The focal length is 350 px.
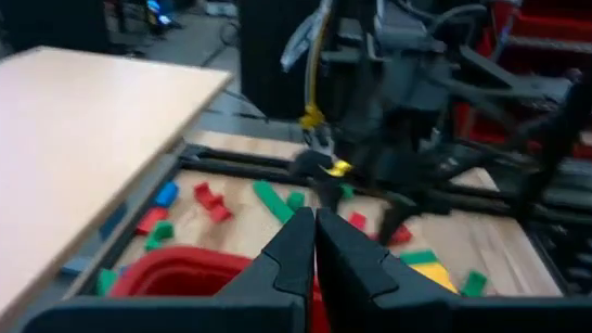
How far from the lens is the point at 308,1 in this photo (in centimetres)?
222.5

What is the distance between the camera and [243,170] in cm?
76.4

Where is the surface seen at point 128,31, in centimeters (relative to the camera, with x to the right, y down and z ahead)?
(-202.7, -162.7, 411.8)

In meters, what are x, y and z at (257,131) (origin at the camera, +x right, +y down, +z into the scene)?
(-0.297, -0.266, 2.680)

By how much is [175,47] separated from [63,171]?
380.4 centimetres

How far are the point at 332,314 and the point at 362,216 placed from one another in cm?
60.1

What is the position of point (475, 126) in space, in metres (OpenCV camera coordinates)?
(1.068, -0.240, 2.125)

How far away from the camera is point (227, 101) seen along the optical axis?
10.171 feet

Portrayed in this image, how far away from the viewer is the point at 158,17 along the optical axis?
4395 mm

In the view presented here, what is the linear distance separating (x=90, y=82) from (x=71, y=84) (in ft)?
0.175

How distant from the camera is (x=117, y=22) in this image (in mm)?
3857

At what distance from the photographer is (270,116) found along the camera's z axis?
272.7 centimetres

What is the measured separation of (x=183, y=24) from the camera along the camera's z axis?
4.931 m

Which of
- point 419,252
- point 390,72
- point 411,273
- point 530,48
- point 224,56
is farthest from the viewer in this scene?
point 224,56

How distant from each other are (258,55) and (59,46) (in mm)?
1660

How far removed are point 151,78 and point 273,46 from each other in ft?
4.721

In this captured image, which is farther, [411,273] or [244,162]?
[244,162]

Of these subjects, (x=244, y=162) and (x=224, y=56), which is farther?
(x=224, y=56)

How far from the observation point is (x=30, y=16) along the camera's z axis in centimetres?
261.2

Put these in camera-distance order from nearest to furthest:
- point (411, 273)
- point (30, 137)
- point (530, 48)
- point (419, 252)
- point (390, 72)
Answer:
point (411, 273)
point (390, 72)
point (419, 252)
point (30, 137)
point (530, 48)

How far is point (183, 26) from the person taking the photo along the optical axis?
15.807 feet

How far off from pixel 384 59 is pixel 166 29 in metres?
4.942

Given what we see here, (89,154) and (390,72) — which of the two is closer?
(390,72)
